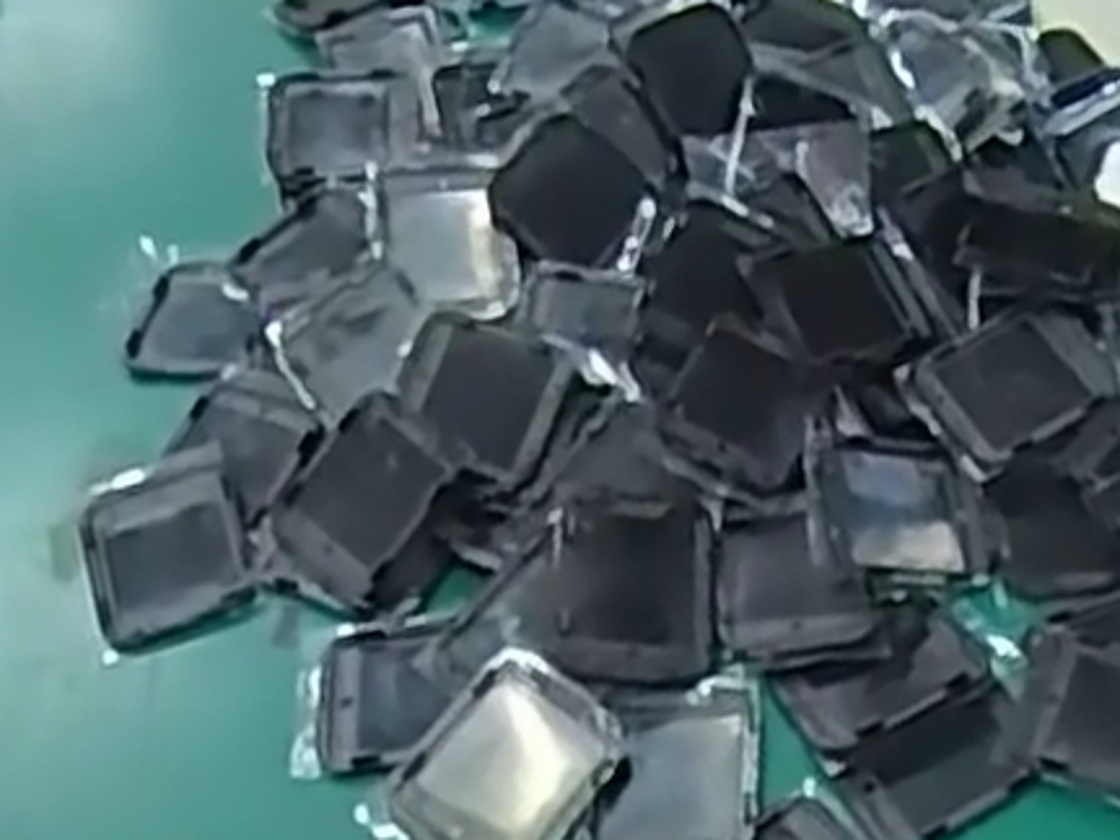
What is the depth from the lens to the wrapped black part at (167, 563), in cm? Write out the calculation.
Edge pixels: (87, 582), (244, 526)
True size across the line of sight ≈ 3.6 cm
Size in pixels = sqrt((244 - 87)^2 + (582 - 526)^2) = 167 px
Focal length ≈ 1750 px
Depth = focal length * true size / size in pixels = 1750 * 3.6 / 167 = 37.7 cm
